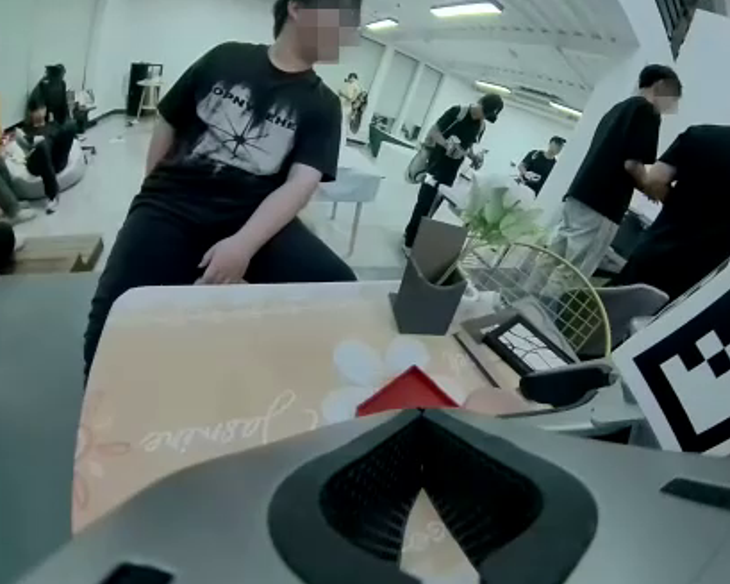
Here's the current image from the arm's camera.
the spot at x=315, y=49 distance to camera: 55 cm.
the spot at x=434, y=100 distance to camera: 479 cm.
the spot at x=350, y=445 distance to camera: 8 cm.
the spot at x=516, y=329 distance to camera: 40 cm.
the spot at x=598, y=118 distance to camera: 144 cm.
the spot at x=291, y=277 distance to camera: 64 cm.
